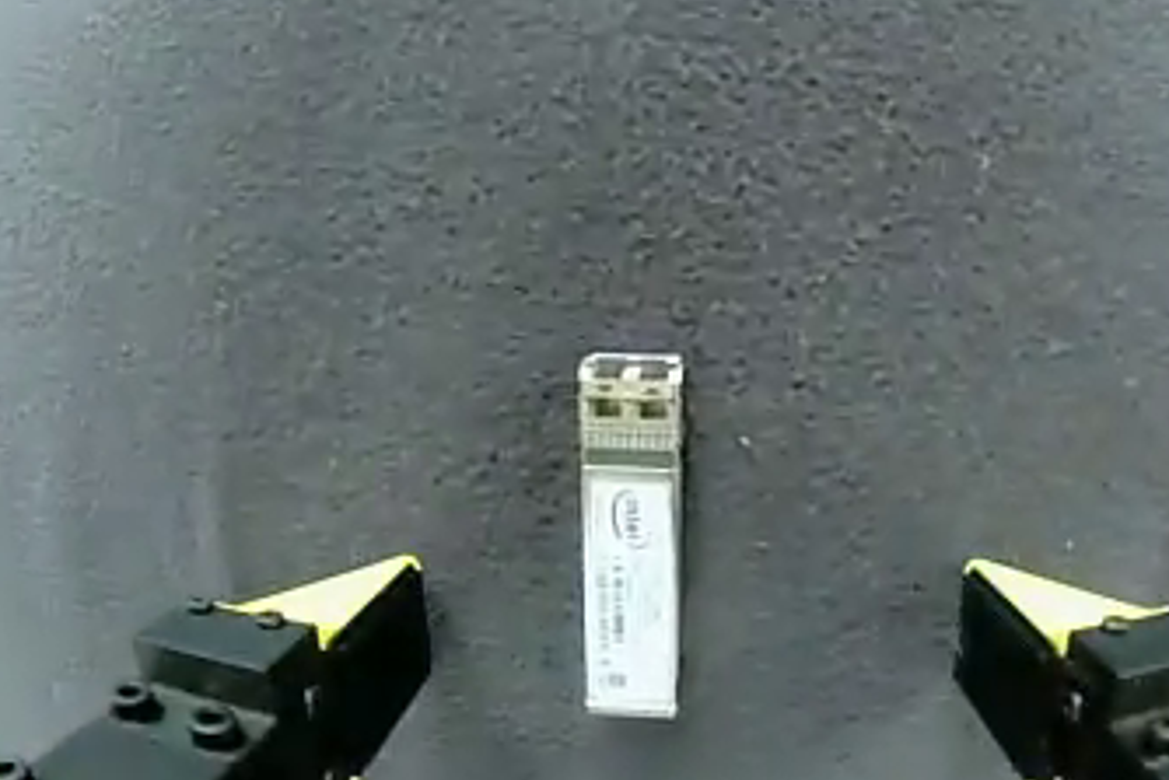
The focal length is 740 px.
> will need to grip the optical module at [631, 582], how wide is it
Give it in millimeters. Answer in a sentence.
For the optical module at [631, 582], the width is 14 mm.
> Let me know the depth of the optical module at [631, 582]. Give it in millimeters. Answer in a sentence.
The depth of the optical module at [631, 582] is 100 mm.
